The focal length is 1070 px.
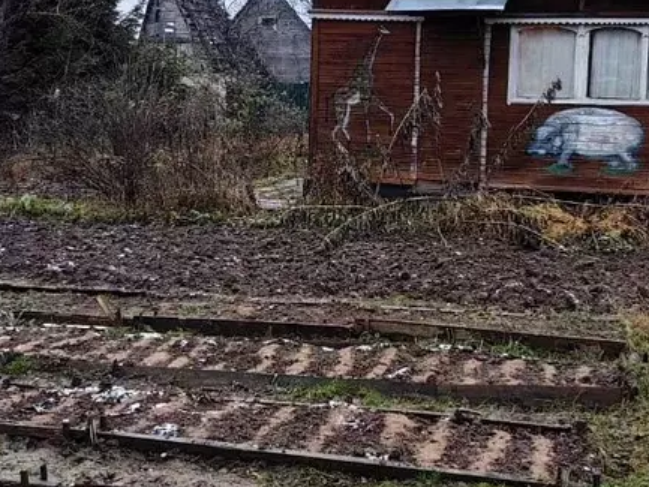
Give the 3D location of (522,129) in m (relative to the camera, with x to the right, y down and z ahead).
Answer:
(2.79, -1.61, 14.95)

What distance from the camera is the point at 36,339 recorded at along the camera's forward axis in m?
7.69

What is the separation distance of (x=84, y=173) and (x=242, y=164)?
2.25 metres

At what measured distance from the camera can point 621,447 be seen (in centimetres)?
560

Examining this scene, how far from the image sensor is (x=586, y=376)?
6741mm

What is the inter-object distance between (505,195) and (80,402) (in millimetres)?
7739

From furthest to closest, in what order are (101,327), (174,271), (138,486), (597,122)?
1. (597,122)
2. (174,271)
3. (101,327)
4. (138,486)

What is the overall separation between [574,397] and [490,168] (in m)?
9.07

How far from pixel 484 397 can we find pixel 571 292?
3.10 metres

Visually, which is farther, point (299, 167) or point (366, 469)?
point (299, 167)

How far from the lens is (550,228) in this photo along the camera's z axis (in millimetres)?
11984

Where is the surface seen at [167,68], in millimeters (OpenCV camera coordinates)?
(-3337, -3726, 22455)

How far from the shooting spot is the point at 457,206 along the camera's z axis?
1240 centimetres

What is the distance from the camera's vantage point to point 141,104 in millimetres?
15018

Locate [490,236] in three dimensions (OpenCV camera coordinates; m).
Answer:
(1.89, -0.09, 12.11)

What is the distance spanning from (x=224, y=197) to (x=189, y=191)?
1.59 ft

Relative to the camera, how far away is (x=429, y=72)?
15573 mm

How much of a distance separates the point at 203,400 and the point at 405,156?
9.90 meters

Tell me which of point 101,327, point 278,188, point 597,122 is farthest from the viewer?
point 278,188

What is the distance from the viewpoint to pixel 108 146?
584 inches

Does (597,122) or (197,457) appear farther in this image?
(597,122)

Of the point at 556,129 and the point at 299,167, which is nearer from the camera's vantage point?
the point at 556,129

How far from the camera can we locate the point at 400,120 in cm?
1571
